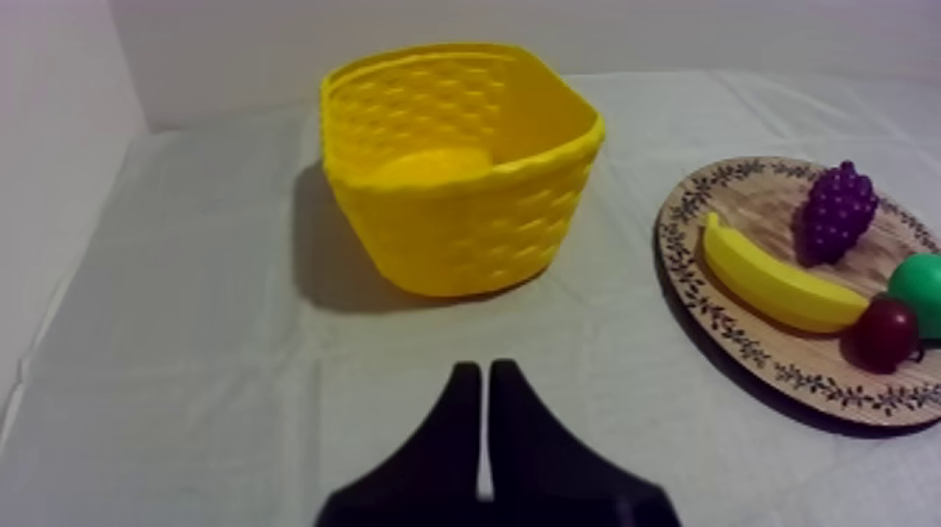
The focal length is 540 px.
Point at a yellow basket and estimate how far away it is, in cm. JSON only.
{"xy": [465, 133], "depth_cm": 53.5}
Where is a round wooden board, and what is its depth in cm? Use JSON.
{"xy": [752, 189], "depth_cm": 47.4}
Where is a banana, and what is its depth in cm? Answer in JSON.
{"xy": [808, 303], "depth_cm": 33.1}
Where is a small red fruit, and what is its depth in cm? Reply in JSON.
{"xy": [884, 335], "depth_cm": 29.8}
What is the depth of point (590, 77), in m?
0.681
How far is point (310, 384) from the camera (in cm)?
34.0
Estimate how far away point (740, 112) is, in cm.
60.9
